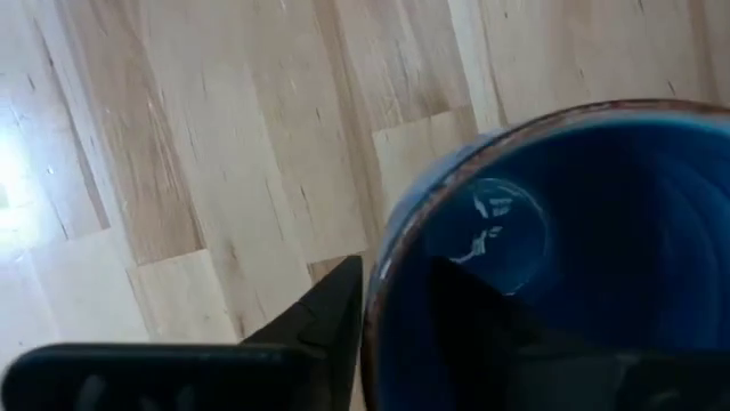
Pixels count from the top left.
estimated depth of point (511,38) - 5.9 inches
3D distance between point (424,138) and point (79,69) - 6.3 inches
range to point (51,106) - 6.7 inches
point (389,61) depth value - 6.1 inches
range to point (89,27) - 6.4 inches
